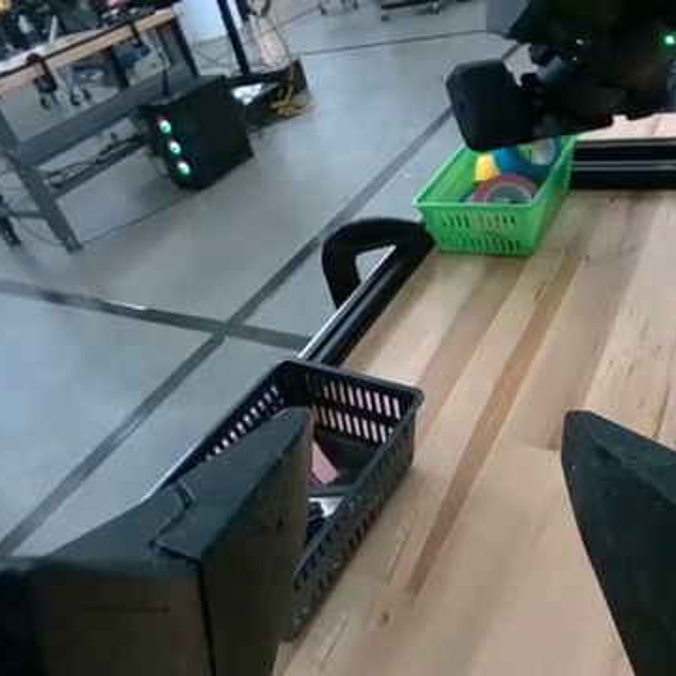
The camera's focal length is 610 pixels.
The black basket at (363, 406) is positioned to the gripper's left.
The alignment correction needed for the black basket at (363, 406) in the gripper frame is 2 centimetres to the left and 11 centimetres down.
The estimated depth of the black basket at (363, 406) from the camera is 38 centimetres.
